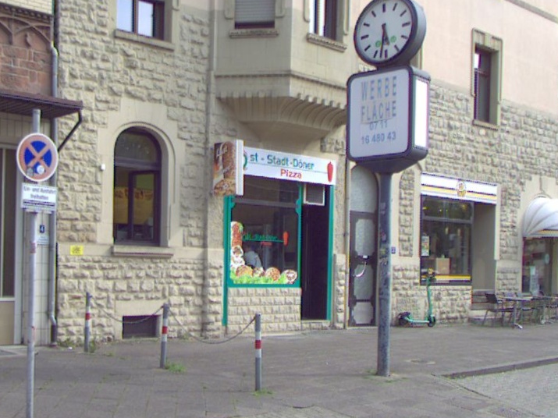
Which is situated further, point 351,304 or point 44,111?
point 351,304

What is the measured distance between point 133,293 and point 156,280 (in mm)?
543

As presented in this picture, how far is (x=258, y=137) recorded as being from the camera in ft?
50.3

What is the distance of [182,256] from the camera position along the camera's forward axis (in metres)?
13.9

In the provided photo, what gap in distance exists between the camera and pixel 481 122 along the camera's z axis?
21.7 metres

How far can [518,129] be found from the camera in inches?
911

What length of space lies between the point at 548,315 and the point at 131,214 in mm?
11867

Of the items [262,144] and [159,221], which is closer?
[159,221]

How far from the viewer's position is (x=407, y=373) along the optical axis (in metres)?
11.2

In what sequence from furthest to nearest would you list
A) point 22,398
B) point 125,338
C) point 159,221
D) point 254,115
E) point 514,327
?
point 514,327 → point 254,115 → point 159,221 → point 125,338 → point 22,398

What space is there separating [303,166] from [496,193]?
7.97 metres

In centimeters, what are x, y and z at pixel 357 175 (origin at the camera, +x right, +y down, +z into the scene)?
(167, -69, 1808)

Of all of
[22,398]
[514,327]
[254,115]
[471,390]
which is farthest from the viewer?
[514,327]

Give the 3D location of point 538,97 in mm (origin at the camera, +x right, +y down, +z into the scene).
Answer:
(7124, -2943, 23985)

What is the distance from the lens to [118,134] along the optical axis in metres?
13.1

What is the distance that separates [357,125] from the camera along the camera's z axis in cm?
1144

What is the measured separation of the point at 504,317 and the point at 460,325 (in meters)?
2.97

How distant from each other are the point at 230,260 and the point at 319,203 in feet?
10.5

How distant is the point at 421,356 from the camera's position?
1274 centimetres

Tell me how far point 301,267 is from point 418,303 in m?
4.30

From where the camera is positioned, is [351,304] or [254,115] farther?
[351,304]

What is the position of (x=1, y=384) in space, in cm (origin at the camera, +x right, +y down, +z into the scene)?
(-306, 186, 812)

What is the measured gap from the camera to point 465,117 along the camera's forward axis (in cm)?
2116
